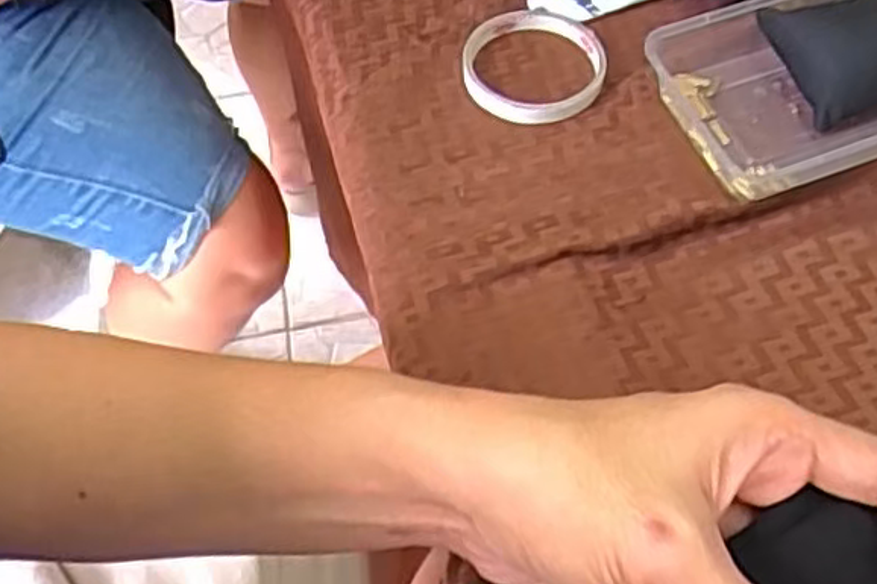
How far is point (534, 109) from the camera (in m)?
0.539
